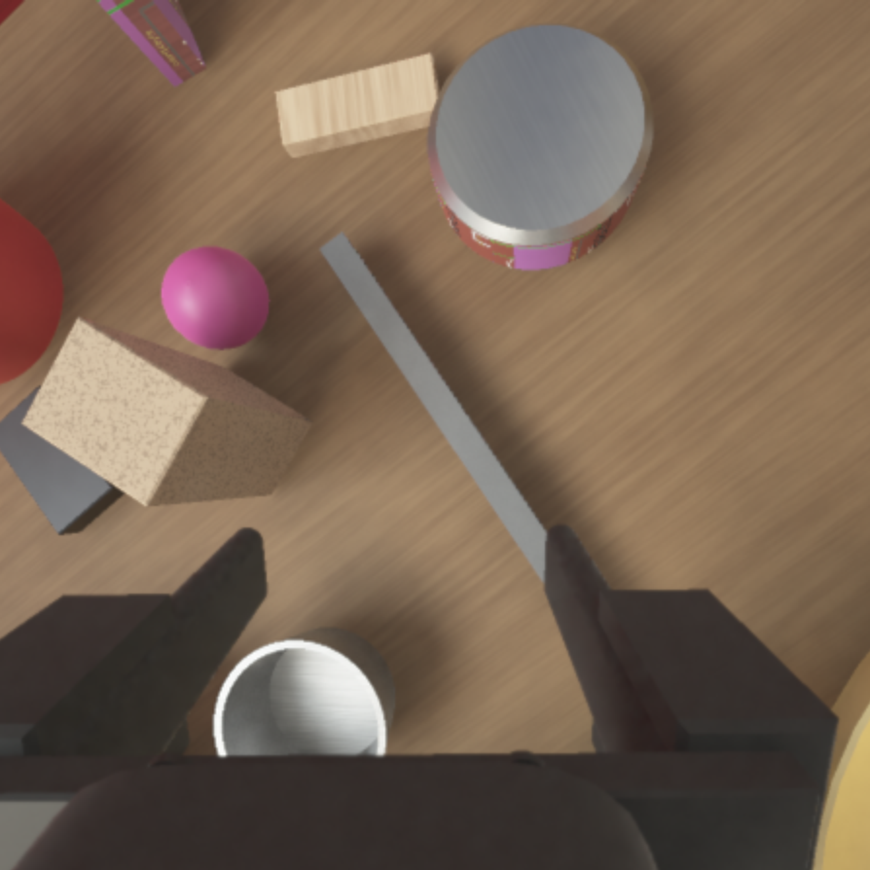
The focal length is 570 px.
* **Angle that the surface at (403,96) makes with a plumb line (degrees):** 90
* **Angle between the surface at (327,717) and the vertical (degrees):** 90
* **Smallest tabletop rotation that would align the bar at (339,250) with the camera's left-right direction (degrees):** 56
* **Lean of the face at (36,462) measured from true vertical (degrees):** 90
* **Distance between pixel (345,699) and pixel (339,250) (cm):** 19.6
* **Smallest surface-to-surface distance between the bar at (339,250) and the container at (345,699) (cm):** 7.7
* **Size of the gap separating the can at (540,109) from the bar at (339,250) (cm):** 4.0
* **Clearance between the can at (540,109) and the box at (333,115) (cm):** 0.6
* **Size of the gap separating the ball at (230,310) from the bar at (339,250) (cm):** 2.8
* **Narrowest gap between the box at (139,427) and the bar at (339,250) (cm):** 4.8
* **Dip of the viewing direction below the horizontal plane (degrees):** 80
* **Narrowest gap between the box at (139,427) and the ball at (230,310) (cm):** 0.5
